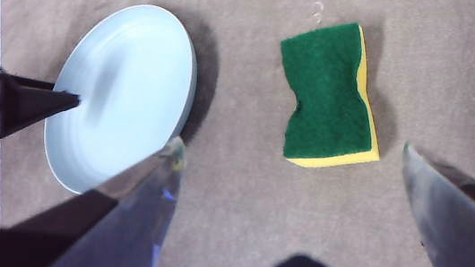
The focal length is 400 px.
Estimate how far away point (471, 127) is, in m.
0.277
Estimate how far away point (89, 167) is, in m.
0.423
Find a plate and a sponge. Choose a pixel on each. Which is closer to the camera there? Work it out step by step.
Plate: pixel (121, 97), depth ≈ 43.9 cm
Sponge: pixel (329, 93), depth ≈ 29.6 cm
Compare the depths: 29.6 < 43.9
Closer to the camera: sponge
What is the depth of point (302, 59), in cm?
31.6
